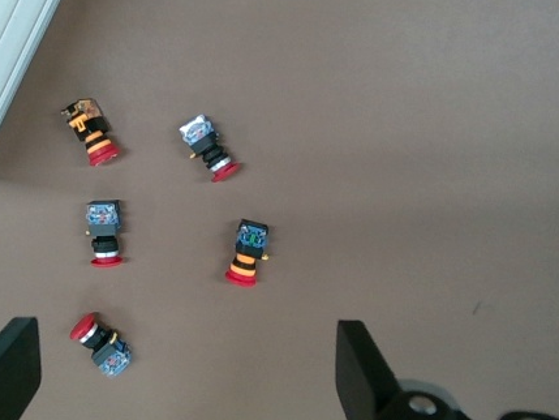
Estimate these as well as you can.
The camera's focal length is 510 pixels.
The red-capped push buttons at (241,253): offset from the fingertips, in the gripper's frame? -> Right: 3.6 centimetres, down: 8.9 centimetres and forward: 42.9 centimetres
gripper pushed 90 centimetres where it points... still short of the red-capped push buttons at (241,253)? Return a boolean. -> False
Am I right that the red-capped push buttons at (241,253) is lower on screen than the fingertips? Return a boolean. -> False
